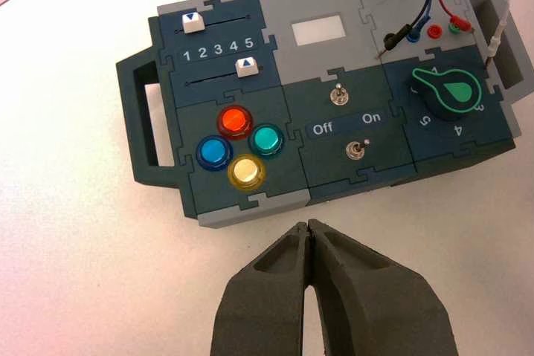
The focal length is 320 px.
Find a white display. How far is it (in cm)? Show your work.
Location: (318, 30)
Edges: (294, 35), (343, 25)
Span in pixels = √((343 - 294)² + (35 - 25)²) = 50 px
Real span ≈ 4.9 cm
Distance from the camera = focal length × real span / span in pixels = 320 × 4.9 / 50 = 31.4 cm
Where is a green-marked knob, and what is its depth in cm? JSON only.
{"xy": [448, 90], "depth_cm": 28.1}
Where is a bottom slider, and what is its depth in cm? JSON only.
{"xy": [248, 66], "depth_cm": 28.5}
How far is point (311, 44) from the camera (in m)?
0.307
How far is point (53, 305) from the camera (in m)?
0.337
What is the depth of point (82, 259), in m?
0.346
